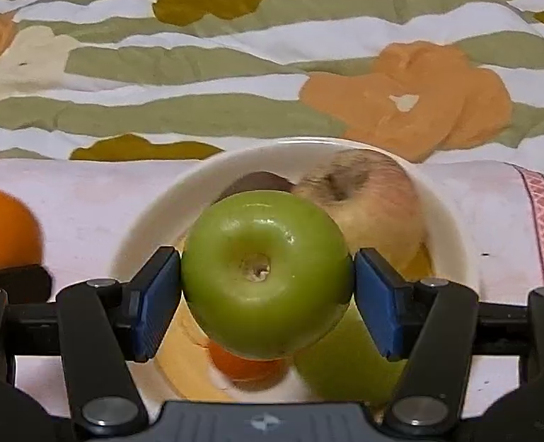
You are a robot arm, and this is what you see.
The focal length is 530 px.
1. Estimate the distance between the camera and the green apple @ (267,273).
5.3 in
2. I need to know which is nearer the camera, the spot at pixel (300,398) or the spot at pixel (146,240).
the spot at pixel (300,398)
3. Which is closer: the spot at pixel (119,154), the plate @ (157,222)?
the plate @ (157,222)
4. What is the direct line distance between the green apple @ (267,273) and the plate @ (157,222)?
7.9 in
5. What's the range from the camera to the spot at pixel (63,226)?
14.4 in
